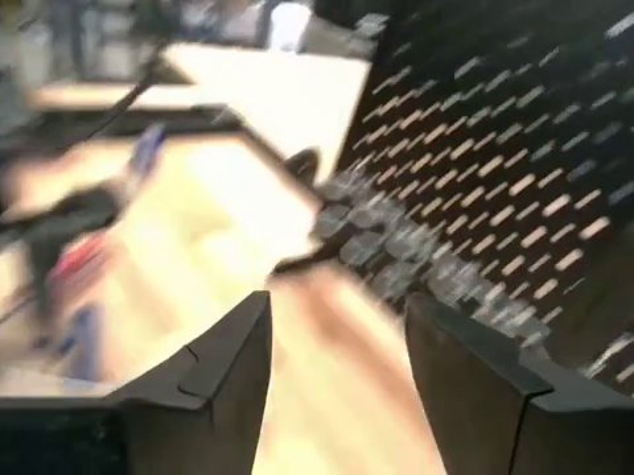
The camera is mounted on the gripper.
- the spot at pixel 613,173 vs the spot at pixel 330,294 nearer camera: the spot at pixel 613,173
- the spot at pixel 218,235 farther than the spot at pixel 218,418 by: 16 in
- depth diff the spot at pixel 208,162 - the spot at pixel 91,360: 11 in
- the spot at pixel 433,153 observed depth: 13 in
- spatial distance the spot at pixel 218,235 to the spot at pixel 330,294: 5 in
